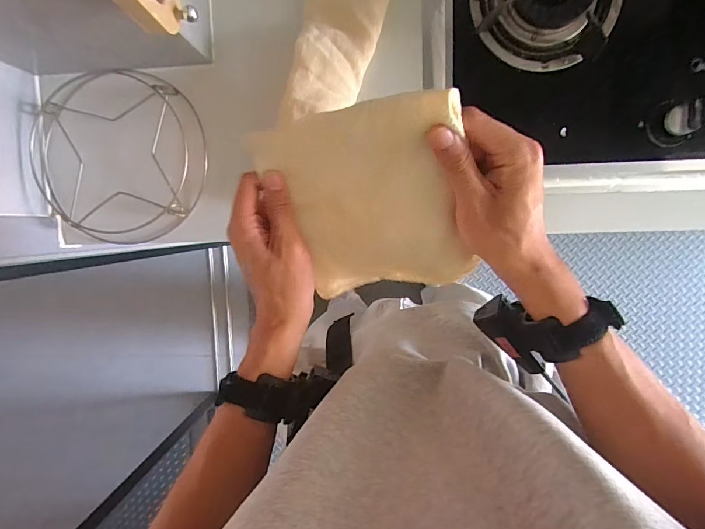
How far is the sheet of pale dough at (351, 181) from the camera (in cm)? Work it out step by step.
Edges: (253, 163), (463, 135)
Real span ≈ 16.7 cm
Apparent span = √((463 − 253)² + (163 − 135)²) = 212 px
Focal length ≈ 410 px
Depth = focal length × real span / apparent span = 410 × 16.7 / 212 = 32.3 cm
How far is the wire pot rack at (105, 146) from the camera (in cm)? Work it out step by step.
Edges: (28, 156), (208, 156)
Real span ≈ 26.7 cm
Apparent span = 208 − 28 = 180 px
Depth = focal length × real span / apparent span = 410 × 26.7 / 180 = 60.8 cm
